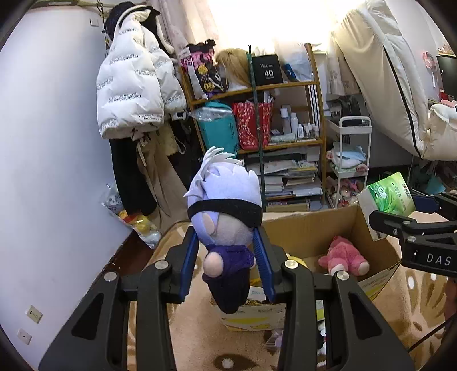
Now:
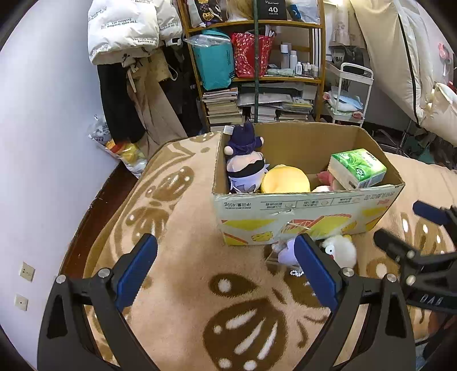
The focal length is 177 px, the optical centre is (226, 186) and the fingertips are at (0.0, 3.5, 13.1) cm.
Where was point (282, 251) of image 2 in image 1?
[278, 338]
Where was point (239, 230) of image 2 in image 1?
[238, 323]
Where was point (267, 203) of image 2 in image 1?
[259, 310]
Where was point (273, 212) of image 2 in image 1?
[266, 314]
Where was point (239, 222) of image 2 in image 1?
[237, 320]
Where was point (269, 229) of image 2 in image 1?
[265, 322]
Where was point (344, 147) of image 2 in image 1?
[343, 229]
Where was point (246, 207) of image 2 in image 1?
[241, 312]
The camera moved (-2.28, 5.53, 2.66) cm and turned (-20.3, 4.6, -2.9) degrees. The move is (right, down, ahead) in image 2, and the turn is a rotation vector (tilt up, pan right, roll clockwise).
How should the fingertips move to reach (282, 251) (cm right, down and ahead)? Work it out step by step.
Match in image 1: (278, 338)
Lens distortion: too large to triangulate
Depth ≈ 19.3 cm
Right of the camera ≈ 6.8 cm
Down from the camera ≈ 7.8 cm
Offset = (right, down, depth) - fingertips = (6.8, 7.8, 19.3) - (0.0, 3.5, 13.1) = (6.8, 4.3, 6.2) cm
Between the fingers? no
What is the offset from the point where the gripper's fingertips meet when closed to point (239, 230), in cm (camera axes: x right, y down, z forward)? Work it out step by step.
Match in image 1: (238, 323)
Lens distortion: too large to triangulate
Depth ≈ 20.3 cm
Right of the camera ≈ 1.6 cm
Down from the camera ≈ 5.2 cm
Offset = (right, down, depth) - fingertips = (1.6, 5.2, 20.3) - (0.0, 3.5, 13.1) = (1.6, 1.7, 7.2) cm
Between the fingers? no
